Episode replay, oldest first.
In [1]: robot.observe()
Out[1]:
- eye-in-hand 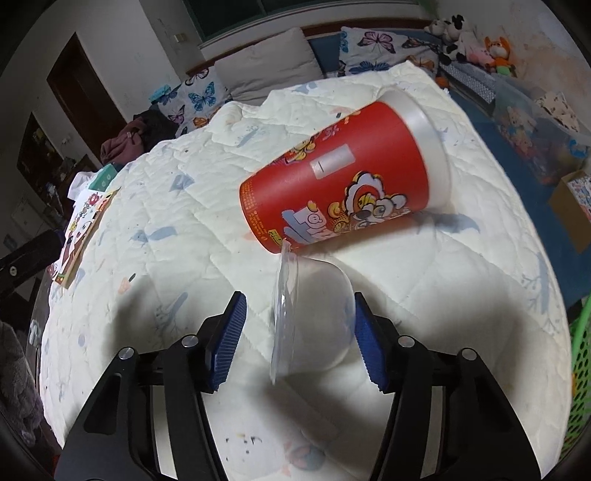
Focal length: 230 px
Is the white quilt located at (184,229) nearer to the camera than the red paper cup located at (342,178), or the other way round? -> the red paper cup
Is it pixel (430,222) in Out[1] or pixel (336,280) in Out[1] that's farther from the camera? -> pixel (430,222) in Out[1]
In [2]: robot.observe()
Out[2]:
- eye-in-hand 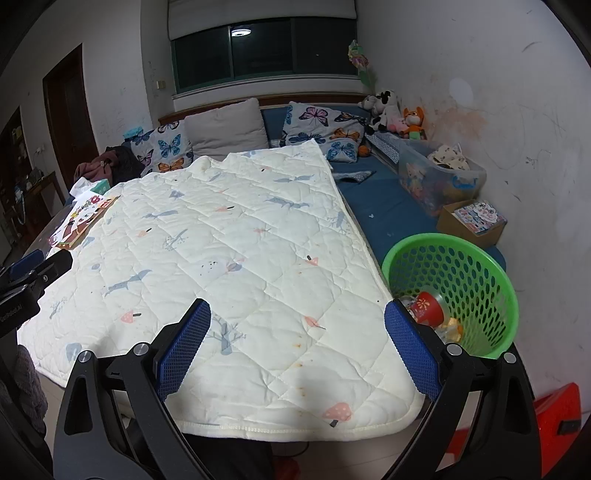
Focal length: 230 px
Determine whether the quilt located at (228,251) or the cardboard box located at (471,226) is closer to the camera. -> the quilt
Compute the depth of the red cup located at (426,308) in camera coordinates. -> about 13.6 inches
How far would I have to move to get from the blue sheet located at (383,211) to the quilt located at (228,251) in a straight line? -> about 31.4 inches
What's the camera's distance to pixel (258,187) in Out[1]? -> about 5.2 inches
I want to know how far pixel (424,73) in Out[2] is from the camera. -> about 39.0 inches
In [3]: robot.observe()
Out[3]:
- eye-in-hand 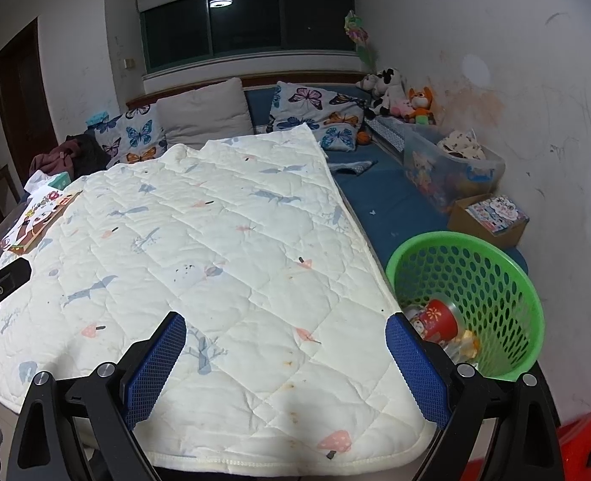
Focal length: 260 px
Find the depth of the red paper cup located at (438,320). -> about 13.6 inches
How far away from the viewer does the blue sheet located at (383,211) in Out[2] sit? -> about 37.5 inches
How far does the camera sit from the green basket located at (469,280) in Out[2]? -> about 14.6 inches
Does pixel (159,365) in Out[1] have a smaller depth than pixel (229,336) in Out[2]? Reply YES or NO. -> YES
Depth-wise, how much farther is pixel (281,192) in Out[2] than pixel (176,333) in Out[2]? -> about 15.6 inches
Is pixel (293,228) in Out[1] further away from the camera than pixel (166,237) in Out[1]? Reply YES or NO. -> NO
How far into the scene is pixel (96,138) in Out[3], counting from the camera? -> about 55.6 inches
